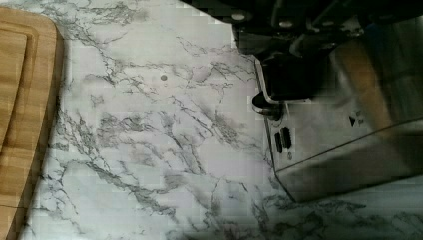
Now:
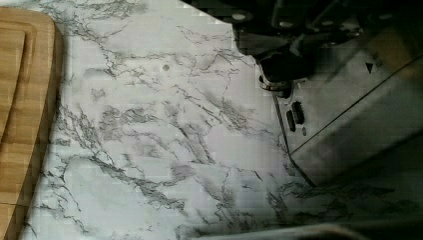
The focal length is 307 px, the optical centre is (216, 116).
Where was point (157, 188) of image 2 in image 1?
[150, 195]
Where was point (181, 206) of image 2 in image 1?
[172, 213]
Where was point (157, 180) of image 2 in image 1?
[150, 187]
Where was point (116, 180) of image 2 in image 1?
[112, 186]
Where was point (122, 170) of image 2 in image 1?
[117, 176]
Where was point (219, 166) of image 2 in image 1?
[210, 177]
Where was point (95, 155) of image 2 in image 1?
[92, 161]
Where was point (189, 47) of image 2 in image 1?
[186, 59]
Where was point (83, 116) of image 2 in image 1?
[82, 122]
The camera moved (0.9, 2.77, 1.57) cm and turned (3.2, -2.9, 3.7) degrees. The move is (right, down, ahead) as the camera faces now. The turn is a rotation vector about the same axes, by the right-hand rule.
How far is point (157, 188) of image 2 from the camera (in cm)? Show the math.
In image 1: (150, 195)
Lens distortion: small
Corrected for the turn = (150, 195) rotated by (-3.2, 2.9, -3.7) degrees = (171, 216)
Shift in y = 216 - 188 = 28 px
Pixels from centre = 216 - 116 = 100 px
Depth = (focal length · move down - pixels from centre · move ahead) / shift = (307 · 2.77 - 100 · 1.57) / 28 = (850.39 - 157) / 28 = 693.39 / 28 = 24.8 cm
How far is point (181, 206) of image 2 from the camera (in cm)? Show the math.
In image 1: (172, 213)
Lens distortion: small
Corrected for the turn = (172, 213) rotated by (-3.2, 2.9, -3.7) degrees = (194, 234)
Shift in y = 234 - 206 = 28 px
Pixels from centre = 234 - 116 = 118 px
Depth = (focal length · move down - pixels from centre · move ahead) / shift = (307 · 2.77 - 118 · 1.57) / 28 = (850.39 - 185.26) / 28 = 665.13 / 28 = 23.8 cm
